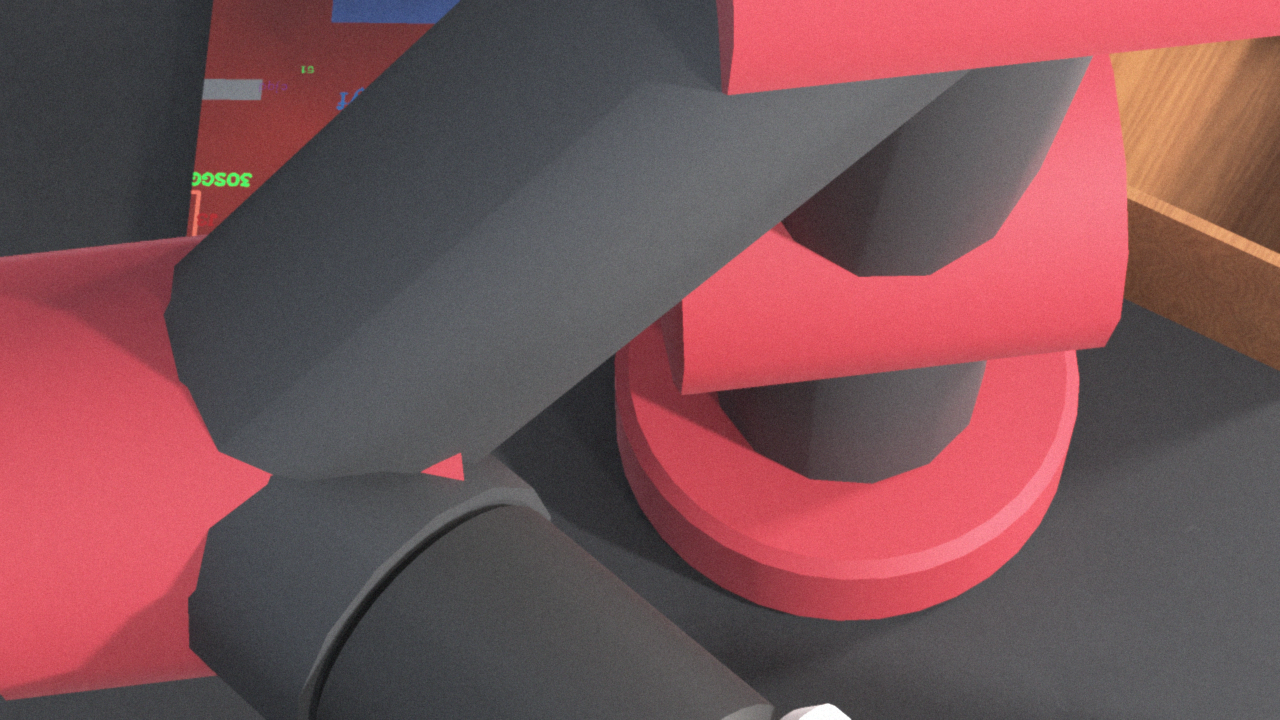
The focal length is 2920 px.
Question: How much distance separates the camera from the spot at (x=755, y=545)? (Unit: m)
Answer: About 0.825 m.

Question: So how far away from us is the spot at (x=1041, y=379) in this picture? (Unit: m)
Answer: About 0.851 m.

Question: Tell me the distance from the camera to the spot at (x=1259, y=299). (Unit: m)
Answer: About 0.868 m.

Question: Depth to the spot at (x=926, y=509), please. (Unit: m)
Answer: About 0.830 m.

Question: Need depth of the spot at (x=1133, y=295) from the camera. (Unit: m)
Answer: About 0.901 m.

